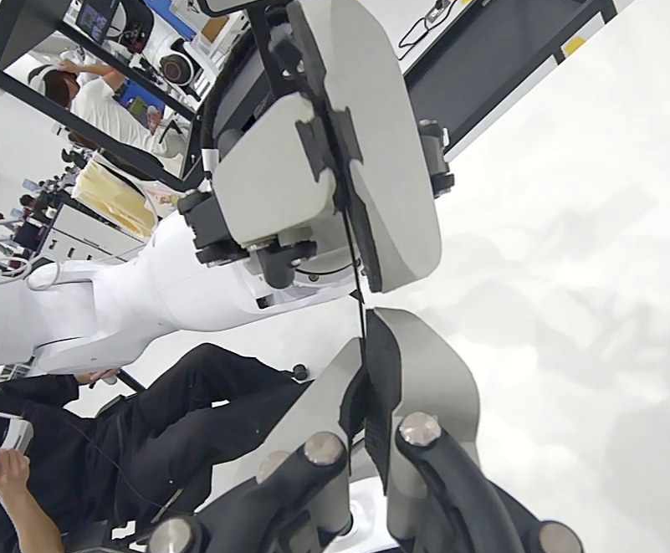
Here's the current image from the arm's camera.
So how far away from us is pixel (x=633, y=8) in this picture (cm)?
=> 36.5 centimeters or so.
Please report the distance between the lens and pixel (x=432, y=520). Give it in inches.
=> I'd say 2.8 inches.
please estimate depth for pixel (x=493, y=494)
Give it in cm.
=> Roughly 6.6 centimeters.
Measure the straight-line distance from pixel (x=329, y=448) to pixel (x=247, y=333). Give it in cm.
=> My estimate is 195.4 centimeters.
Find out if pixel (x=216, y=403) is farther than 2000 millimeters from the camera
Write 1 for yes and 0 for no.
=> 0
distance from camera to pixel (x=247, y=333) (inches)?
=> Its depth is about 77.7 inches.
